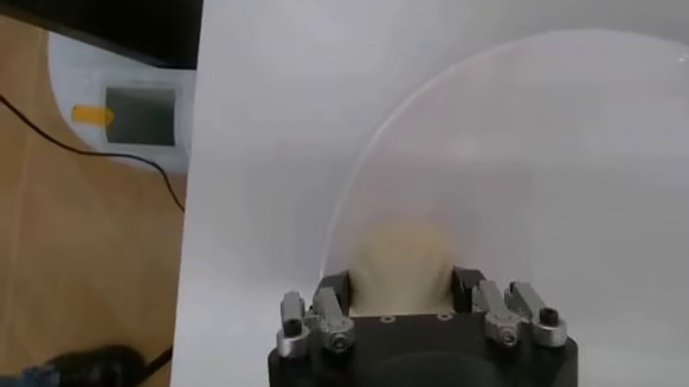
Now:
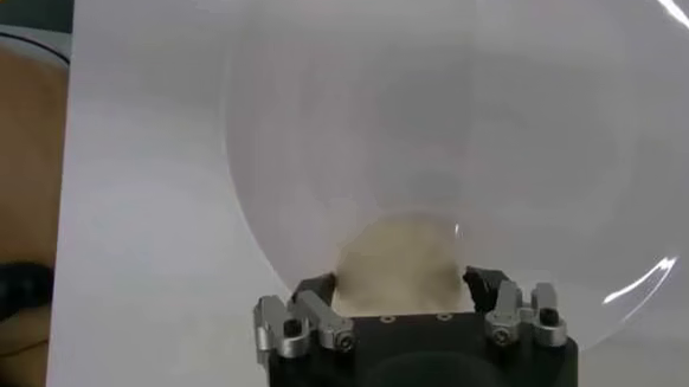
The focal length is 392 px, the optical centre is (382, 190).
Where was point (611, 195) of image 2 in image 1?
out of view
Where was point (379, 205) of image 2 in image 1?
hidden
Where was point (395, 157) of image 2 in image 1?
hidden
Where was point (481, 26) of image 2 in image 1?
[564, 195]
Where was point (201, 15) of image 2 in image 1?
[294, 199]
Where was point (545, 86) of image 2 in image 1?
[639, 252]
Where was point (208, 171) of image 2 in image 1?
hidden
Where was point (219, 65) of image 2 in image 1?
[310, 244]
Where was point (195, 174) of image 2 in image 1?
hidden
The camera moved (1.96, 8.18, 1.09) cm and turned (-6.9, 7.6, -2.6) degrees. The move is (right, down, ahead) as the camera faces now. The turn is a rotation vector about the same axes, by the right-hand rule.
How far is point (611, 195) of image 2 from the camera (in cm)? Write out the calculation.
Same point in image 1: out of view, so can't triangulate
Depth: about 25.9 cm
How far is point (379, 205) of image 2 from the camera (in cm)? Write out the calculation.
Same point in image 1: hidden, so can't triangulate
Depth: about 25.3 cm
